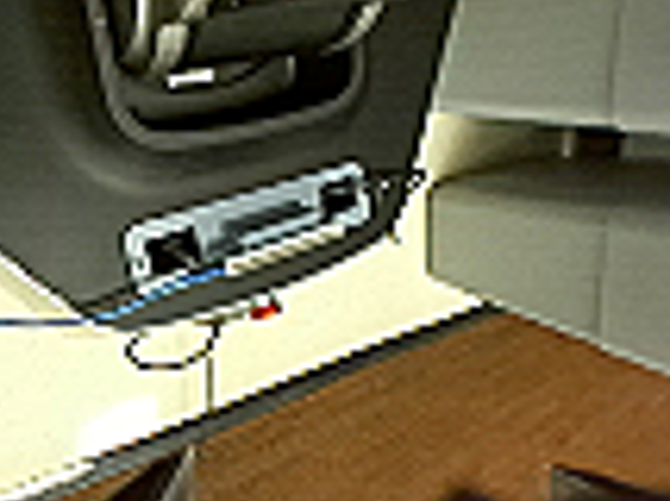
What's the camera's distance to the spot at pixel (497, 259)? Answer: 39.4in
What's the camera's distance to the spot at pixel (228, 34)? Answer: 13.3in
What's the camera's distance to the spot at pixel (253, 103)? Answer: 18.8in
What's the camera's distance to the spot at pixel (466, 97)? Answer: 37.1in
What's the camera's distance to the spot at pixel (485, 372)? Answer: 51.9in
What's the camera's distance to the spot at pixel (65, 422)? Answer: 28.6in
